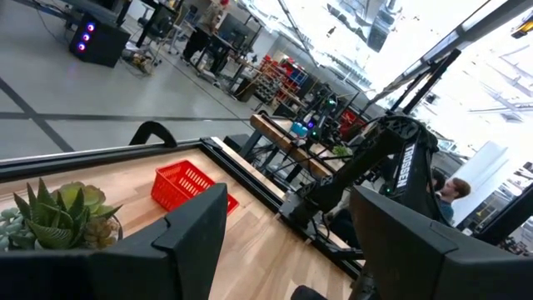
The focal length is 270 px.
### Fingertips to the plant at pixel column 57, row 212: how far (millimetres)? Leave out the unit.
232

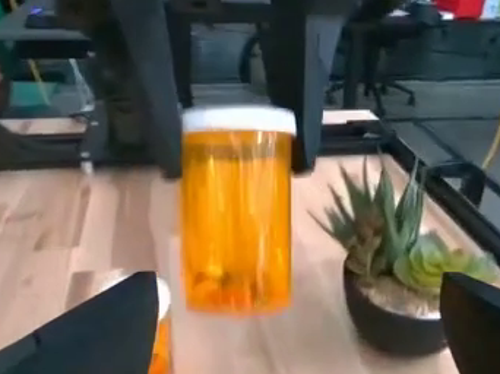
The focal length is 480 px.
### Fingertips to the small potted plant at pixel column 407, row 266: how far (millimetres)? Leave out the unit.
251

